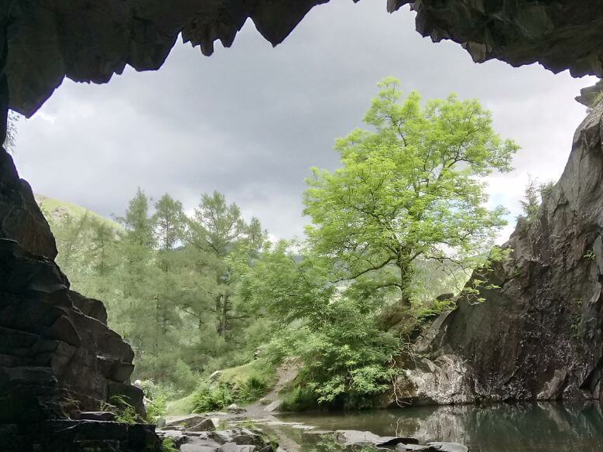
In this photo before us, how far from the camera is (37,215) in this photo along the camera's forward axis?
9.41m

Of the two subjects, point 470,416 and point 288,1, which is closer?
point 288,1

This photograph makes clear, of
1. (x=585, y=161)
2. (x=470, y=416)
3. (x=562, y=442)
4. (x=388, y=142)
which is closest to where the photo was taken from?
(x=562, y=442)

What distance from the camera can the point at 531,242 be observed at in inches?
854

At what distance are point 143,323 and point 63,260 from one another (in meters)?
5.01

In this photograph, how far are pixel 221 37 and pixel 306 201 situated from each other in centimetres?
1276

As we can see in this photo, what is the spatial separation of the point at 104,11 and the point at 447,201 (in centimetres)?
1521

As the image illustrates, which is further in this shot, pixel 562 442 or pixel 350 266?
pixel 350 266

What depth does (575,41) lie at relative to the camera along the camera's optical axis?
9.37 meters

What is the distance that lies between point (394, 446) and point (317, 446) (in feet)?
5.48

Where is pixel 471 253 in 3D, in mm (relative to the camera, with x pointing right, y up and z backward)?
(6874, -1109, -20933)

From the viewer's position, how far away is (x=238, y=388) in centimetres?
2270

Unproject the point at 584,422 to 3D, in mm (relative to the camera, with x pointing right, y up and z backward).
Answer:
(6778, -4728, -11954)

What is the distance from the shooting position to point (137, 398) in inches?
408

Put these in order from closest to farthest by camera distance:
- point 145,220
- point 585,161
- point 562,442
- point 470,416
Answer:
point 562,442 → point 470,416 → point 585,161 → point 145,220

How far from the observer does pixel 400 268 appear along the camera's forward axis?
21796 millimetres

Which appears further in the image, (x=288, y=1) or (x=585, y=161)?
(x=585, y=161)

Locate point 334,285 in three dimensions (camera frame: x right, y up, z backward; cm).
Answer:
(131, -234, -2089)

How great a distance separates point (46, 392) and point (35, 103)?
585 centimetres

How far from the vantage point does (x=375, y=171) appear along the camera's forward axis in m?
20.3

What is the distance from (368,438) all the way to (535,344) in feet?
40.9

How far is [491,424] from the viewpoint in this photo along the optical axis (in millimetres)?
12869

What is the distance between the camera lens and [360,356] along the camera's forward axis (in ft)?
63.3
